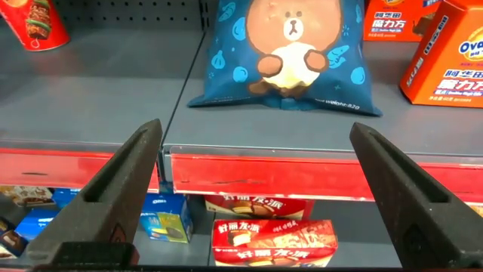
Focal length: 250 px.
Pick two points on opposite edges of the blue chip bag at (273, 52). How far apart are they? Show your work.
True size ≈ 15.1 cm
Endpoints: (209, 49), (363, 57)
Size in pixels = √((363 - 209)² + (57 - 49)²) = 154 px
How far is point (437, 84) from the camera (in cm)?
25.5
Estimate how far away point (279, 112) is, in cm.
26.9
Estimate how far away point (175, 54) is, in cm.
37.4
